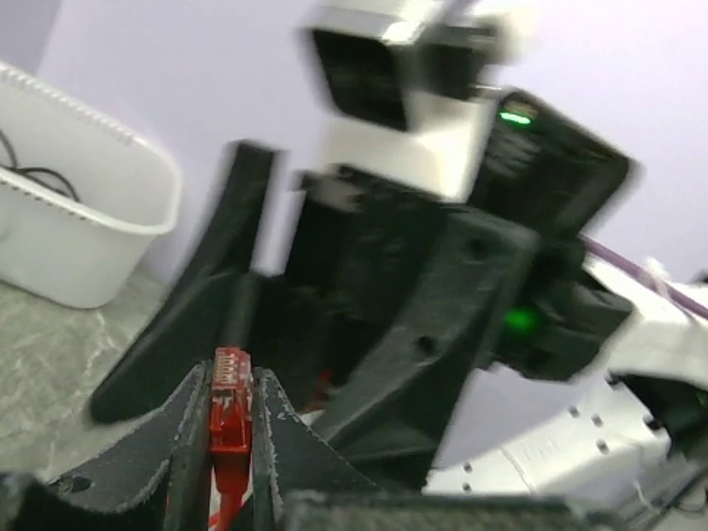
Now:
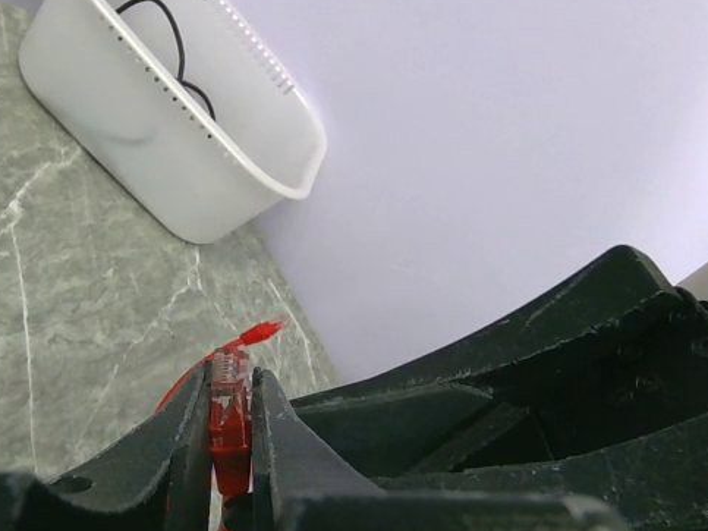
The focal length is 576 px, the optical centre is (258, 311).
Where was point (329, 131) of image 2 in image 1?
[179, 162]
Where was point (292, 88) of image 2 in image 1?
[132, 138]
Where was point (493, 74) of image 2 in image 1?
[294, 60]
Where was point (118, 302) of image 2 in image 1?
[35, 387]
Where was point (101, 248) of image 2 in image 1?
[3, 345]
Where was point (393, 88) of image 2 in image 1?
[218, 104]
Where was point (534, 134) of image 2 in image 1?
hidden
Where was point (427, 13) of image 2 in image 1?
[219, 31]
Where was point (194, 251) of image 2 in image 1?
[96, 315]
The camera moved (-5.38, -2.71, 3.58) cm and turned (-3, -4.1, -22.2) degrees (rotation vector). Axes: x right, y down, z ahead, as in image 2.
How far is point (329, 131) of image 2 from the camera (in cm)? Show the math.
Match in image 1: (179, 162)
Lens distortion: small
With the camera's turn undone = (179, 162) rotated by (3, 4.1, 22.2) degrees = (287, 119)
Shift in x = 287 - 329 = -42 px
Pixels from centre = 287 - 258 = 29 px
Depth = (focal length · move right - pixels from centre · move ahead) / shift = (576 · (-5.38) - 29 · 3.58) / (-42) = (-3098.88 - 103.82) / (-42) = -3202.7 / (-42) = 76.3 cm
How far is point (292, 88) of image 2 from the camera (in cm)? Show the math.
Match in image 1: (132, 138)
Lens distortion: small
With the camera's turn undone = (132, 138) rotated by (3, 4.1, 22.2) degrees = (252, 79)
Shift in x = 252 - 292 = -40 px
Pixels from centre = 252 - 258 = -6 px
Depth = (focal length · move right - pixels from centre · move ahead) / shift = (576 · (-5.38) - (-6) · 3.58) / (-40) = (-3098.88 - (-21.48)) / (-40) = -3077.4 / (-40) = 76.9 cm
